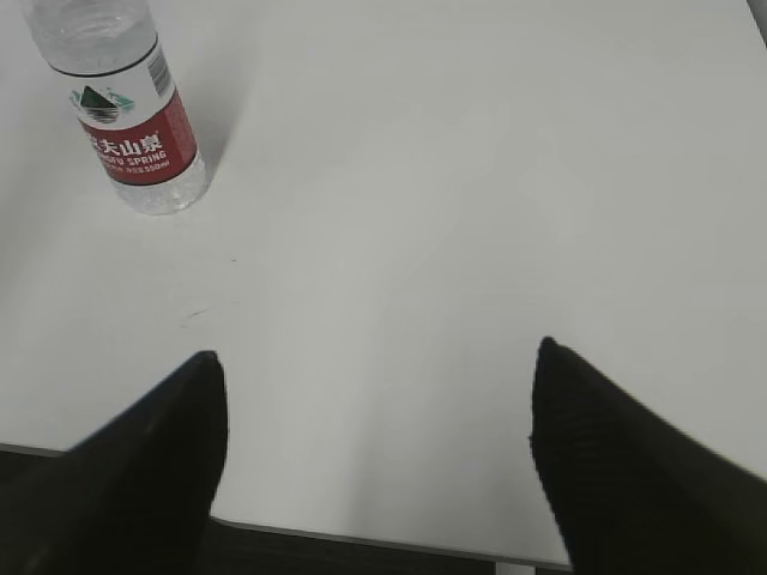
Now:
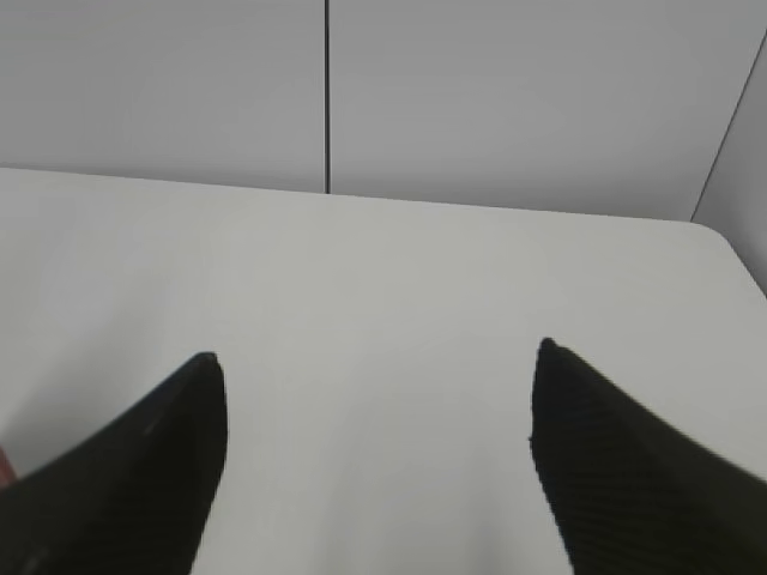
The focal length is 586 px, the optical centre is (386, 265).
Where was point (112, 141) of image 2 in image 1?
out of view
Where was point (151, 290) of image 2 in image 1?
[242, 23]
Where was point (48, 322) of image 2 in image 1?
[169, 46]
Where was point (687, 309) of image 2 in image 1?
[687, 39]
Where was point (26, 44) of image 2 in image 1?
out of view
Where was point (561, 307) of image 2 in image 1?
[579, 37]
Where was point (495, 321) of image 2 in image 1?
[522, 48]
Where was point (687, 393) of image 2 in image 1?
[668, 99]
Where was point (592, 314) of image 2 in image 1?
[605, 42]
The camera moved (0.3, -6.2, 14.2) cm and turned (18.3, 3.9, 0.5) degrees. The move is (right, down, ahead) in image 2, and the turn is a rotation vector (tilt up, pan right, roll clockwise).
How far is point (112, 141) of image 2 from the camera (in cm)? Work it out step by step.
In image 1: out of view, so can't triangulate
Depth by eye ≈ 58.5 cm
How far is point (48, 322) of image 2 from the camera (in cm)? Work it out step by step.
In image 1: (169, 46)
Lens distortion: small
Corrected for the turn = (169, 46) rotated by (-18.3, -3.9, -0.5) degrees = (137, 242)
Shift in x = 137 - 48 = 89 px
Pixels from centre = 137 - 386 = -249 px
Depth = (focal length × move right - pixels from centre × move ahead) / shift = (586 × 0.3 - (-249) × 14.2) / 89 = (175.8 - (-3535.8)) / 89 = 3711.6 / 89 = 41.7 cm
